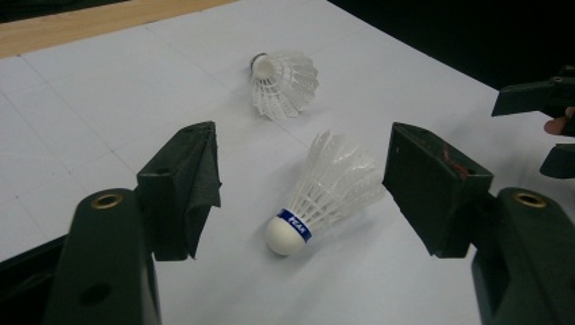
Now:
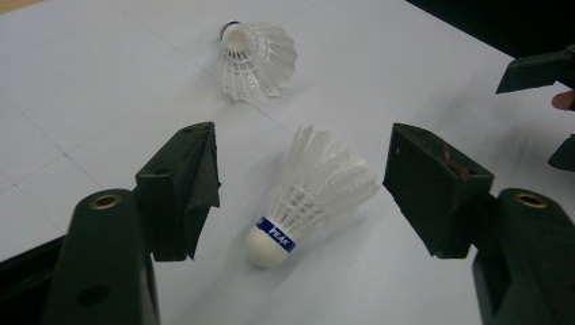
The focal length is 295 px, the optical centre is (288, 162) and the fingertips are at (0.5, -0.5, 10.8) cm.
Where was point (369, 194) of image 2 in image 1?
[378, 192]
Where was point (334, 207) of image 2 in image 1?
[346, 201]
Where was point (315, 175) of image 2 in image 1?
[331, 171]
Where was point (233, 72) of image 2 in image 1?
[260, 93]
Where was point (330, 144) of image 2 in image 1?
[344, 145]
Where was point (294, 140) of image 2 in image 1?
[313, 144]
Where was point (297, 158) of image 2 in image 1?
[315, 158]
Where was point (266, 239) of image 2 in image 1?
[286, 226]
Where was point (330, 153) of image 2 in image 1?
[344, 153]
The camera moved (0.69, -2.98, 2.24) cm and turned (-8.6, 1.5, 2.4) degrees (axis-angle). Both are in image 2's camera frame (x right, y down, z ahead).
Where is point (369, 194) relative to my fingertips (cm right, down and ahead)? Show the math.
Same point in image 1: (378, 192)
Lens distortion: small
Corrected for the turn = (378, 192) rotated by (8.6, -1.5, -2.4) degrees = (370, 144)
Disparity in y = 144 − 194 = -50 px
Pixels from centre = 144 − 162 = -18 px
Depth = (focal length × move down − pixels from centre × move ahead) ÷ disparity = (295 × (-2.98) − (-18) × 2.24) ÷ (-50) = (-879.1 − (-40.32)) ÷ (-50) = -838.78 ÷ (-50) = 16.8 cm
Right of the camera = (x − centre x) × depth ÷ focal length = (369 − 288) × 16.8 ÷ 295 = 4.6 cm
Down from the camera = (y − centre y) × depth ÷ focal length = (194 − 162) × 16.8 ÷ 295 = 1.8 cm
Offset = (right, down, depth) − fingertips = (4.6, 1.8, 16.8) − (0.5, -0.5, 10.8) = (4.1, 2.3, 6.0) cm
Between the fingers? no
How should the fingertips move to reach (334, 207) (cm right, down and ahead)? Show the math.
Same point in image 1: (346, 201)
Lens distortion: small
Corrected for the turn = (346, 201) rotated by (8.6, -1.5, -2.4) degrees = (338, 154)
Disparity in y = 154 − 207 = -53 px
Pixels from centre = 154 − 162 = -8 px
Depth = (focal length × move down − pixels from centre × move ahead) ÷ disparity = (295 × (-2.98) − (-8) × 2.24) ÷ (-53) = (-879.1 − (-17.92)) ÷ (-53) = -861.18 ÷ (-53) = 16.2 cm
Right of the camera = (x − centre x) × depth ÷ focal length = (334 − 288) × 16.2 ÷ 295 = 2.5 cm
Down from the camera = (y − centre y) × depth ÷ focal length = (207 − 162) × 16.2 ÷ 295 = 2.5 cm
Offset = (right, down, depth) − fingertips = (2.5, 2.5, 16.2) − (0.5, -0.5, 10.8) = (2.0, 3.0, 5.4) cm
Between the fingers? no
